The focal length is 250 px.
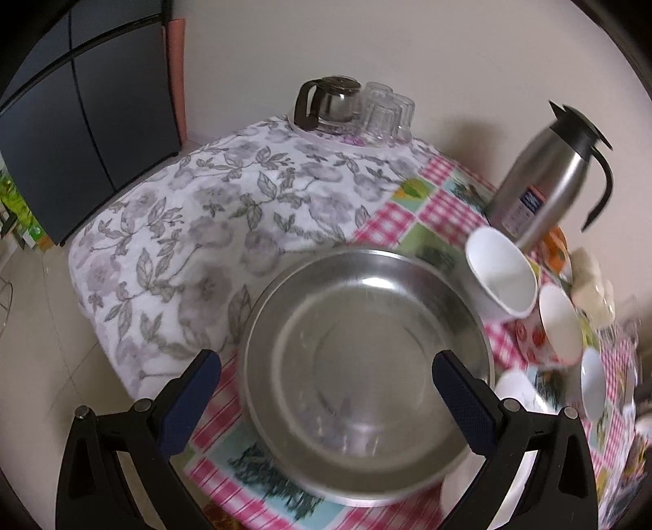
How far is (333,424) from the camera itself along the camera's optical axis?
189 mm

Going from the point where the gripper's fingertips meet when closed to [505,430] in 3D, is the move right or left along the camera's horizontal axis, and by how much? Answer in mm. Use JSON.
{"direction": "right", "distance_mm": 54}

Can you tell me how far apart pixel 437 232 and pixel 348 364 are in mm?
227

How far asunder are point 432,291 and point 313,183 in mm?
222

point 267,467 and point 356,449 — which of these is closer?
point 267,467

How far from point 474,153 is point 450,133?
0.233ft

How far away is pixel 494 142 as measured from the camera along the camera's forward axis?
400mm

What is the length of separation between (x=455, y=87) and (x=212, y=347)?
0.643 metres

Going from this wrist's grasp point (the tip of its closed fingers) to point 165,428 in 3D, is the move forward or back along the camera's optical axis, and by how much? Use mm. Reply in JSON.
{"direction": "back", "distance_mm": 76}

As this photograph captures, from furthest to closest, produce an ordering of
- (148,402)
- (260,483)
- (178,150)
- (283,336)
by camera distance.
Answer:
(178,150)
(283,336)
(260,483)
(148,402)

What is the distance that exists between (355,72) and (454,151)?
1.057 feet

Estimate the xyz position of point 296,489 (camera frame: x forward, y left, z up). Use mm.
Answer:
(147, 23, -168)

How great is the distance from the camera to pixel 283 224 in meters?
0.297

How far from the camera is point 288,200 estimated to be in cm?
32.0

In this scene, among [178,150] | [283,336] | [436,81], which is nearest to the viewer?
[283,336]

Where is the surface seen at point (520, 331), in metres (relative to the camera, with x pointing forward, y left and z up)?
(0.240, -0.247, -0.065)

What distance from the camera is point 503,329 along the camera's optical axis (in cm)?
25.8

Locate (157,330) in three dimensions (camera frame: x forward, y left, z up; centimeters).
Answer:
(20.8, 16.8, -5.0)

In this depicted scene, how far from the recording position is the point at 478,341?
21.4cm

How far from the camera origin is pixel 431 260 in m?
0.297

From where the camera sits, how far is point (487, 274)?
287mm

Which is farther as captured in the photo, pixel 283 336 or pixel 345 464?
pixel 283 336

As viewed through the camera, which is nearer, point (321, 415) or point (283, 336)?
point (321, 415)

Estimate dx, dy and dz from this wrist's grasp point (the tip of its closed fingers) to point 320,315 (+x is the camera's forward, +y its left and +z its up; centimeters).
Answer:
(11.0, 0.4, 0.1)

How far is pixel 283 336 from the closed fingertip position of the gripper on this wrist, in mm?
100

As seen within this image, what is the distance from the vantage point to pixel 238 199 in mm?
312

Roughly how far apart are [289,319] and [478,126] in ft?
1.835
